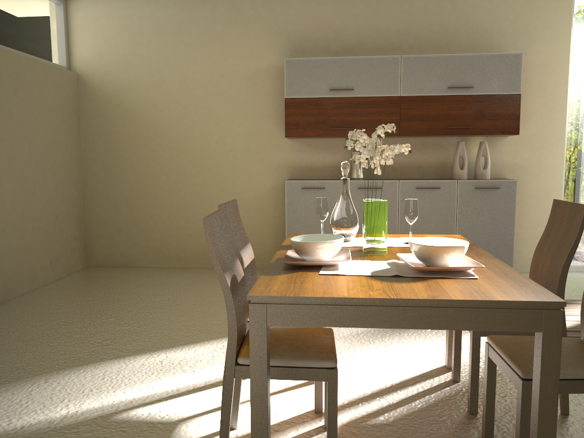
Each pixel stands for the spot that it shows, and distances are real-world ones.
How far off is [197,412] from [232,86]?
3.88 metres

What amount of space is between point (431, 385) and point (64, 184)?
432 centimetres

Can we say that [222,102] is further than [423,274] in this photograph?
Yes

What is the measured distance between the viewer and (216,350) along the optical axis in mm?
3315

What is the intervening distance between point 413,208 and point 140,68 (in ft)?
13.5

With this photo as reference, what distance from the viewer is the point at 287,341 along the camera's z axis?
2105 mm

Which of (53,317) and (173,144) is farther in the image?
(173,144)

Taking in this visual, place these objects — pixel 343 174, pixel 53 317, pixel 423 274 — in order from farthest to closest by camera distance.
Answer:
pixel 53 317
pixel 343 174
pixel 423 274

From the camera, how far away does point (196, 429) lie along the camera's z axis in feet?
7.71

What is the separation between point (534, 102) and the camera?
5.29m

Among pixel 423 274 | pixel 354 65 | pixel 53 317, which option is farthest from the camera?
pixel 354 65

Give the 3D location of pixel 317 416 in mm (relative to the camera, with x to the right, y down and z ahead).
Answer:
(125, 952, 2460)

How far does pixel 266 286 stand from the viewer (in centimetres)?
179

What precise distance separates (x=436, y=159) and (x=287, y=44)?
6.58 ft

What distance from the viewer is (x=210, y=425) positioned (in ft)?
7.81

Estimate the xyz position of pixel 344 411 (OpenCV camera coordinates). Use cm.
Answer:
(26, 95, 250)

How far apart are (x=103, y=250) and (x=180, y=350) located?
3010 mm

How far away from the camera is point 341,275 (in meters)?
1.95

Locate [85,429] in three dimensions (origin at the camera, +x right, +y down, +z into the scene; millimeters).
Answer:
(-955, 971, 2356)

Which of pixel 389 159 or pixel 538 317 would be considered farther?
pixel 389 159

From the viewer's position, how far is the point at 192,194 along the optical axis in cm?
574

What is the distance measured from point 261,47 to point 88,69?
76.9 inches

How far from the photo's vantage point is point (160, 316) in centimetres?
406
